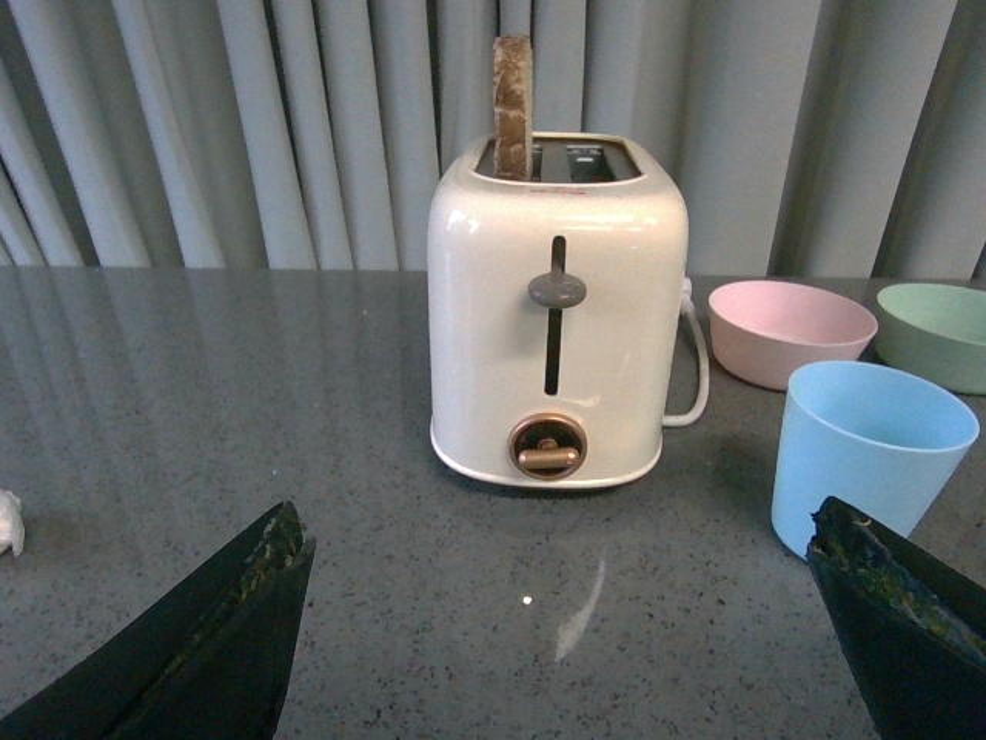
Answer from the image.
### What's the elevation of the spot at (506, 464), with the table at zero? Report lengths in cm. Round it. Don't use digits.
Four centimetres.

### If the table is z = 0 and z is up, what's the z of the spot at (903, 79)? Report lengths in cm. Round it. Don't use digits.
Nineteen centimetres.

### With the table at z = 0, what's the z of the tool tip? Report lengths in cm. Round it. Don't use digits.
Fifteen centimetres.

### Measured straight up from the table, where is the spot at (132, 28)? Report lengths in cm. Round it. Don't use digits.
Twenty-three centimetres.

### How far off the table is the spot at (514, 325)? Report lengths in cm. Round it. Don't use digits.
Eleven centimetres.

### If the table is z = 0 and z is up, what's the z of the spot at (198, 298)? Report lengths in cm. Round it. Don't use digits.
Zero centimetres.

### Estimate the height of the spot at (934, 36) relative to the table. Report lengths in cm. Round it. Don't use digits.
Twenty-two centimetres.

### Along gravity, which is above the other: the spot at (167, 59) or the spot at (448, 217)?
The spot at (167, 59).

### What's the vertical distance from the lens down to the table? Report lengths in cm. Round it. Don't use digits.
Twenty-two centimetres.

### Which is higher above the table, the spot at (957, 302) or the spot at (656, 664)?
The spot at (957, 302).

